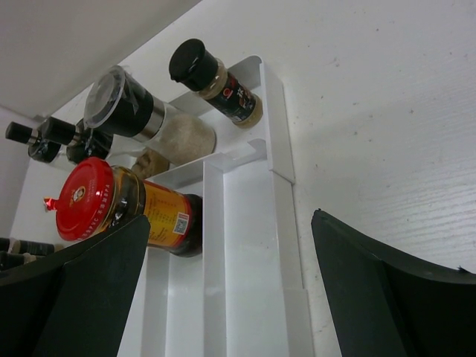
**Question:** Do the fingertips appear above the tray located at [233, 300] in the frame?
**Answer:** yes

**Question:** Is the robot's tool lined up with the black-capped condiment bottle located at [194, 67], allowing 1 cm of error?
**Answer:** no

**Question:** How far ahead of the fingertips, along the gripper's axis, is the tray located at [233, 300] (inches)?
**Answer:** about 0.3 in

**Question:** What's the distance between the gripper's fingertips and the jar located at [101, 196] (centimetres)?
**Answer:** about 10.7 cm

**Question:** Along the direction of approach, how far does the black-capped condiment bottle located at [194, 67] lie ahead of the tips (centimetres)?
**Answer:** about 15.1 cm

